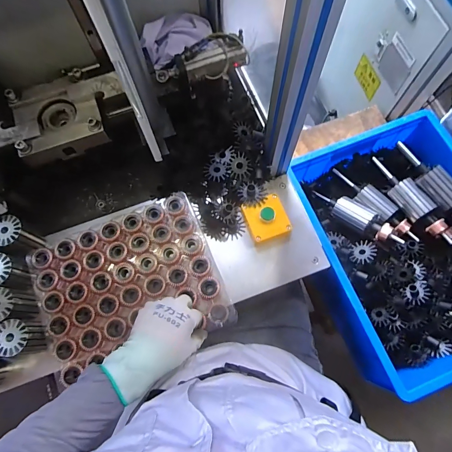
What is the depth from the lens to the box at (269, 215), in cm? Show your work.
Edge pixels: (268, 194), (286, 234)
True size across the view ≈ 8.1 cm
Apparent size = √((286 − 268)² + (234 − 194)²) = 44 px
Focal length ≈ 330 px
Depth = focal length × true size / apparent size = 330 × 8.1 / 44 = 60.8 cm
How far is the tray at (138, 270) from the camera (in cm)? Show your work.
Edge pixels: (43, 319), (211, 253)
True size across the view ≈ 31.5 cm
Apparent size = √((211 − 43)² + (319 − 253)²) = 180 px
Depth = focal length × true size / apparent size = 330 × 31.5 / 180 = 57.8 cm
